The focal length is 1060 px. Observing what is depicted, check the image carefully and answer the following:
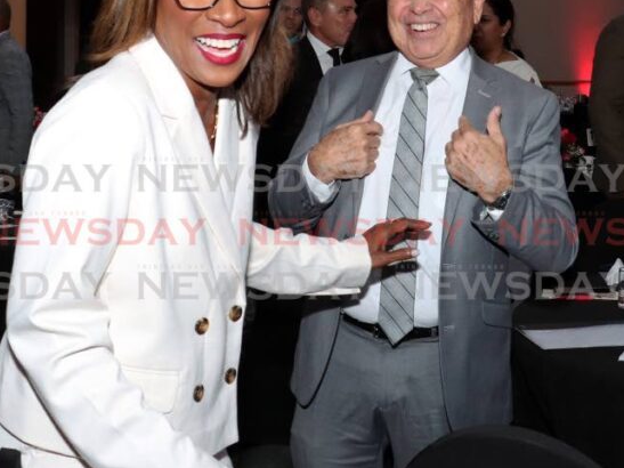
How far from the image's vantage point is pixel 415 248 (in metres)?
2.42

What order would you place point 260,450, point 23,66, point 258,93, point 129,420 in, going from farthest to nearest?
point 23,66 → point 260,450 → point 258,93 → point 129,420

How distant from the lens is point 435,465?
3.97 ft

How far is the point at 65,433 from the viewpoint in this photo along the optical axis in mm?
1351

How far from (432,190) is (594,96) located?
9.28ft

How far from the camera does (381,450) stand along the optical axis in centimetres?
261

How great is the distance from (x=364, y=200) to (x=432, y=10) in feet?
1.59

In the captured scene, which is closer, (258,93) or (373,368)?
(258,93)

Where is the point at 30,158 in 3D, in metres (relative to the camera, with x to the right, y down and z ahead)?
(-0.39, -0.11, 1.46)

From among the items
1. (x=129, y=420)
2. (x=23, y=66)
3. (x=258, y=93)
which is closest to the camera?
(x=129, y=420)

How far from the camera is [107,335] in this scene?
139cm

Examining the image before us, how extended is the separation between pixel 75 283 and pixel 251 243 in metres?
0.71

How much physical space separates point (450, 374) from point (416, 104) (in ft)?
2.15

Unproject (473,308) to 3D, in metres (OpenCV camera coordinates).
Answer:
(0.37, 0.17, 2.46)

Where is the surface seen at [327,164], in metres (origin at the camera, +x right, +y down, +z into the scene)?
(0.04, -0.16, 2.43)

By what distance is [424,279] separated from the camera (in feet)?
8.16

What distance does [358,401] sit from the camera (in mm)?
2517

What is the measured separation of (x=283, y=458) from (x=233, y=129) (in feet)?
9.84

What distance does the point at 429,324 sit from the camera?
2.50 metres

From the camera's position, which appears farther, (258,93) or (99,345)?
(258,93)

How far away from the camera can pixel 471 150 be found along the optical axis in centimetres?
232

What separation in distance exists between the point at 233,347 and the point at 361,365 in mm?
894

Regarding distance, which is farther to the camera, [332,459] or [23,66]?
[23,66]
